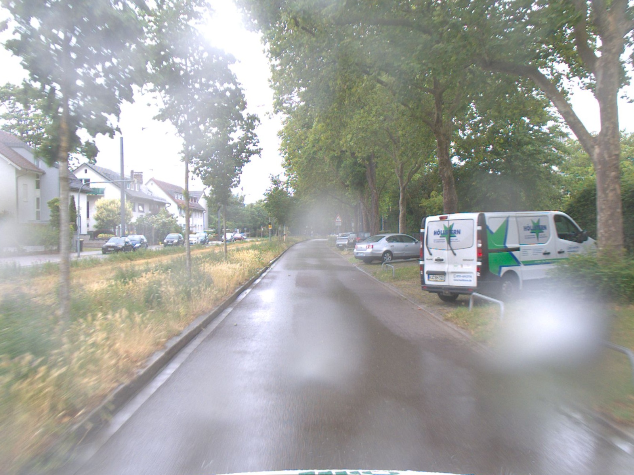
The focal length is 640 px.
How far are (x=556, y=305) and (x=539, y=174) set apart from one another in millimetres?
21108

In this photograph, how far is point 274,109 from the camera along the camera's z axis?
2758 centimetres

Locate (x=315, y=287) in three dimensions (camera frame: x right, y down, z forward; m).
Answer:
(-0.05, 1.37, 18.21)

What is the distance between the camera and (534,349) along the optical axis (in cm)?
795

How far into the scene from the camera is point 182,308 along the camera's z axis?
37.0 ft

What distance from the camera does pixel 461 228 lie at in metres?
13.7

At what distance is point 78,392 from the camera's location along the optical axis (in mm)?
5011

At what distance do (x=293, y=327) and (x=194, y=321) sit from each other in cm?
163

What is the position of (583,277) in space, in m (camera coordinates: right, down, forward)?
(5.02, 0.72, 12.04)

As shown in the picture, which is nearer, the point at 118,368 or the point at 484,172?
the point at 118,368

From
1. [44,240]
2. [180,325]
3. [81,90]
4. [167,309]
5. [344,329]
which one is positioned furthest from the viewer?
[44,240]

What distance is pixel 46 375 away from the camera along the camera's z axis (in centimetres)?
450

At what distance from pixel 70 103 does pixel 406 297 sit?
34.8 feet

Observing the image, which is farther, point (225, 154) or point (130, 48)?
point (225, 154)

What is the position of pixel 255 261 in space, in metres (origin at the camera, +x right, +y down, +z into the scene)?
(-2.34, 0.86, 24.29)

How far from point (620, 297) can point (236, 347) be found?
7.22 meters

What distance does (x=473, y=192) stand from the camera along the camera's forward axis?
111 ft

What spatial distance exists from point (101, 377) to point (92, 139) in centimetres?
294

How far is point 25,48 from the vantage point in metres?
7.60

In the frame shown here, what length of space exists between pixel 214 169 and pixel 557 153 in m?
18.2

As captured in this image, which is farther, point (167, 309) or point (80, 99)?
point (167, 309)

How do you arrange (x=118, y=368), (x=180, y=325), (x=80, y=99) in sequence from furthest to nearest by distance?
(x=180, y=325)
(x=80, y=99)
(x=118, y=368)

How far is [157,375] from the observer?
6881 millimetres
